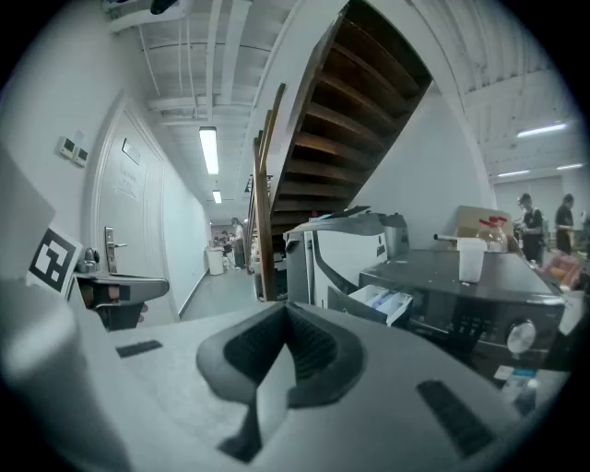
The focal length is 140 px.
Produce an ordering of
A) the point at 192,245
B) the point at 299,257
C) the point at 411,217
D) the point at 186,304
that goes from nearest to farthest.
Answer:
the point at 299,257
the point at 411,217
the point at 186,304
the point at 192,245

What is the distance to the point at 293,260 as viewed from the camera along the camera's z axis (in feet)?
3.310

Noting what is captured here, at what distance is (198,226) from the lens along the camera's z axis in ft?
10.386

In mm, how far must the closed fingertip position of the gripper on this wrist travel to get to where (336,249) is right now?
670

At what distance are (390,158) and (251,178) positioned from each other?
2676 mm

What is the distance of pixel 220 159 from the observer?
2210mm

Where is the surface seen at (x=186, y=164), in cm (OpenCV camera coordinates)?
(-192.0, -136.0, 210.4)

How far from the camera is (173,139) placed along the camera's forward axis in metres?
1.439

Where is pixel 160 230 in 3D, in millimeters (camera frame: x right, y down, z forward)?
(-1510, -78, 1303)

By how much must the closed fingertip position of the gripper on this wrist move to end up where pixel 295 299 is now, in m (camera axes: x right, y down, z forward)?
(0.059, 0.427, 0.904)

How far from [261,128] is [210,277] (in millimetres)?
3584

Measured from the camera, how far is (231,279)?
3.221 metres

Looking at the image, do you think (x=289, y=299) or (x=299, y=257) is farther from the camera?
(x=289, y=299)

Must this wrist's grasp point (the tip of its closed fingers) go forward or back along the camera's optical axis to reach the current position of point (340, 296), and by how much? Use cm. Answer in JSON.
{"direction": "forward", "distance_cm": 23.1}

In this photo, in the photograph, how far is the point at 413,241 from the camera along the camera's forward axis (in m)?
1.261

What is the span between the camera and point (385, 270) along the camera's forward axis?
41.8 cm

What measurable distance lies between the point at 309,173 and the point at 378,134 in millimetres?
1004

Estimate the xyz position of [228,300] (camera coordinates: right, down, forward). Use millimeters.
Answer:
(-1038, 1108, 2160)

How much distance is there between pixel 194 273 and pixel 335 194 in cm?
308.9

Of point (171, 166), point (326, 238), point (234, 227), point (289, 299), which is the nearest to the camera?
point (326, 238)

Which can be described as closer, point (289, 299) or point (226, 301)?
point (289, 299)

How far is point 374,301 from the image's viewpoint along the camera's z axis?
0.340 meters

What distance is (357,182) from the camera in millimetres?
1670

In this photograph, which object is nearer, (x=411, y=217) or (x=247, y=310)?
(x=247, y=310)

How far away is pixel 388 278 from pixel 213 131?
6.241 ft

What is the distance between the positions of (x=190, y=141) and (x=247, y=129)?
927 millimetres

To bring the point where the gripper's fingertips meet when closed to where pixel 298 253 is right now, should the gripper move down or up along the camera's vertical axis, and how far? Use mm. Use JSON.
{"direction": "down", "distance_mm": 61}
